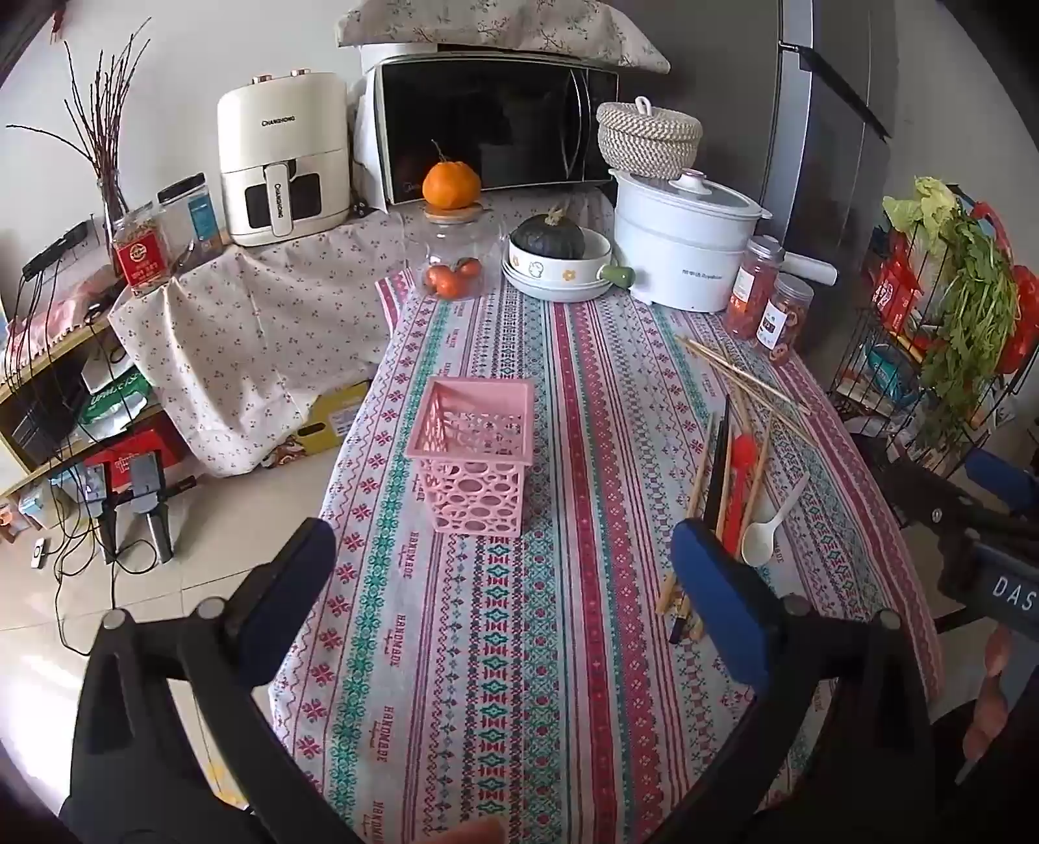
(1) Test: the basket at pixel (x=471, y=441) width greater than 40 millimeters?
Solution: Yes.
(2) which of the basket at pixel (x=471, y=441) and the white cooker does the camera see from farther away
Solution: The white cooker.
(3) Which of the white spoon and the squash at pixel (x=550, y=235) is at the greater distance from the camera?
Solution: The squash.
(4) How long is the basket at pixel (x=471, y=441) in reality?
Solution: Roughly 119 millimeters.
